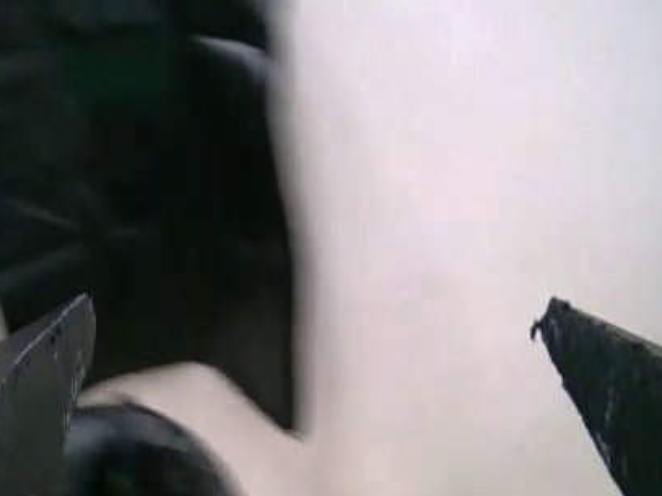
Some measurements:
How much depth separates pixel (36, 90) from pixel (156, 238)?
6.6 cm
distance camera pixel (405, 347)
48.5 cm
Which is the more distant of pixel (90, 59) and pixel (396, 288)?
pixel (396, 288)
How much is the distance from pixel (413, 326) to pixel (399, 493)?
14.6 cm
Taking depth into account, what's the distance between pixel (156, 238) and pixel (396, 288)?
21.2 cm
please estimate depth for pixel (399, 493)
53.6 cm
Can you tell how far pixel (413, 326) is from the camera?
47.8 cm
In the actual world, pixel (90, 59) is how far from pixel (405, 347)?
32.0 cm
